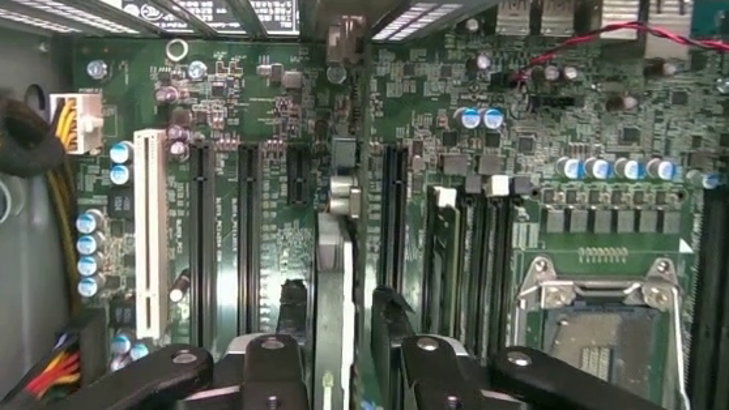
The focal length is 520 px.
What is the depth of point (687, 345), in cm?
23.1
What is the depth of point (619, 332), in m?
0.229
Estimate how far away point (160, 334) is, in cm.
21.4
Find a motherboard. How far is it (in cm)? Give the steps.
Pixel: (269, 178)
Opposite edges: (82, 254), (703, 200)
Size in pixels = sqrt((703 - 82)^2 + (254 - 200)^2) = 623 px
Actual size: about 27.1 cm
Depth = focal length * actual size / size in pixels = 520 * 27.1 / 623 = 22.6 cm
